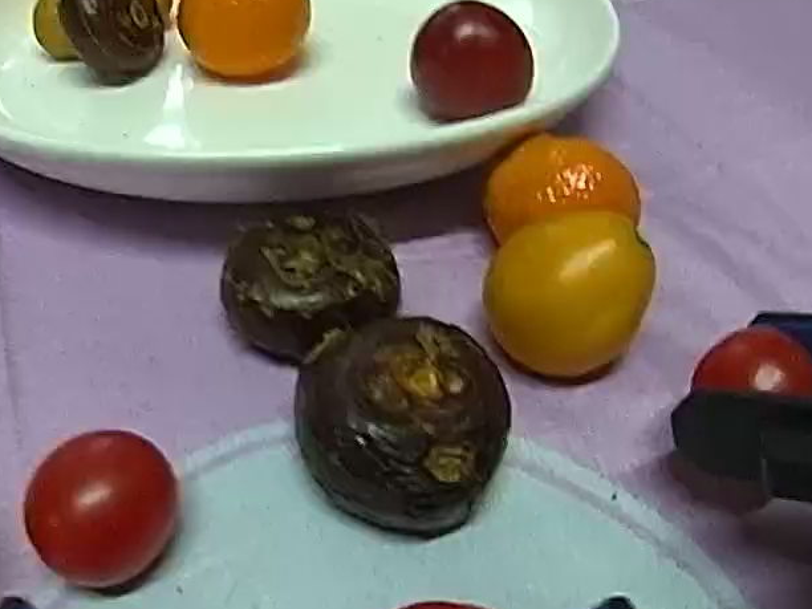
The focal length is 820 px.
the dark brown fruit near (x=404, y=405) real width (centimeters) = 4.3
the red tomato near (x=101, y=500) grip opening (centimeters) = 3.0
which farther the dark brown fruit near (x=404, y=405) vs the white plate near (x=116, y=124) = white plate
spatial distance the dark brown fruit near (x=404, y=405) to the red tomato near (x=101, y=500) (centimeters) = 6.0
